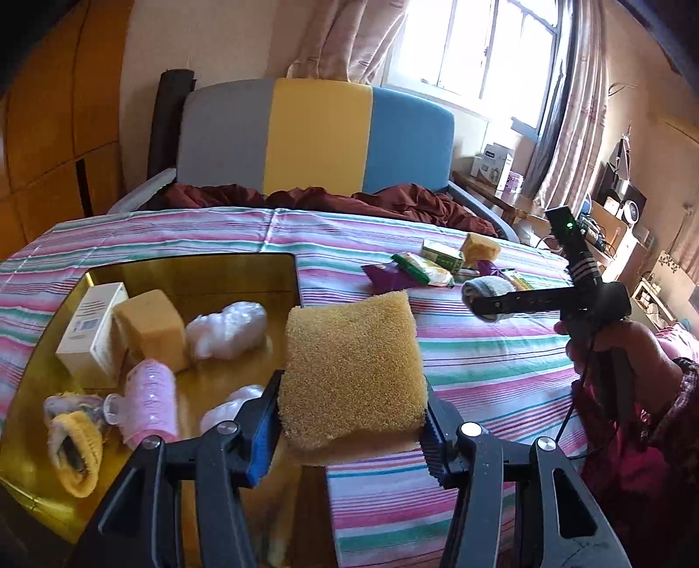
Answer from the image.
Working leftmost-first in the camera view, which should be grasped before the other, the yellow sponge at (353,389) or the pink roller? the pink roller
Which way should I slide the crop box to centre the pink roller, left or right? left
